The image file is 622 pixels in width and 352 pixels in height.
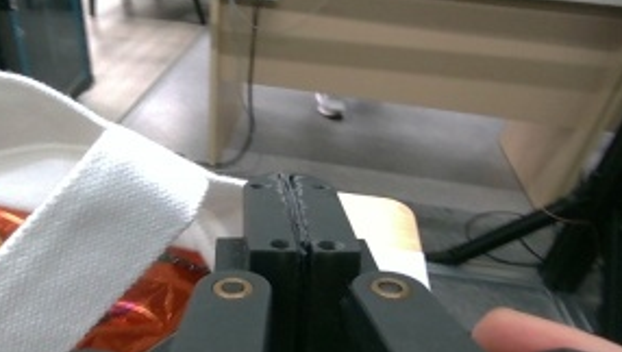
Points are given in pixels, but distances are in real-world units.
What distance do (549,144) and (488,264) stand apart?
564 mm

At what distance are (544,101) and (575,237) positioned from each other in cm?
44.8

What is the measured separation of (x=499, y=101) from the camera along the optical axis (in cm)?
154.1

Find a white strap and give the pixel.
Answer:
(31, 303)

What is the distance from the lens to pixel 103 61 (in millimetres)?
2457

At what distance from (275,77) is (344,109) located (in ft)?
2.661

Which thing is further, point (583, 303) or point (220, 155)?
point (220, 155)

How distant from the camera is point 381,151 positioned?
200.2 cm

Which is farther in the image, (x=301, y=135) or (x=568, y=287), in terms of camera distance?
(x=301, y=135)

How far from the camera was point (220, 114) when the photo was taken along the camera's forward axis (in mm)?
1666

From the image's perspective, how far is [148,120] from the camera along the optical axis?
196.0 cm

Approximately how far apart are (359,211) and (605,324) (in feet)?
3.508

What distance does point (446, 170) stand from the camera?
1931mm

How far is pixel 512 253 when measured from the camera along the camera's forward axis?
60.49 inches

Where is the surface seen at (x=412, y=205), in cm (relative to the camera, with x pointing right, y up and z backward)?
(34.7, -10.5, -170.1)

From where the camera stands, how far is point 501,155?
208.5 centimetres

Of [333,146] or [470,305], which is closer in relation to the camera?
[470,305]

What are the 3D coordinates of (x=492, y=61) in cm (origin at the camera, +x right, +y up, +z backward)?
(52.7, 33.4, -147.4)
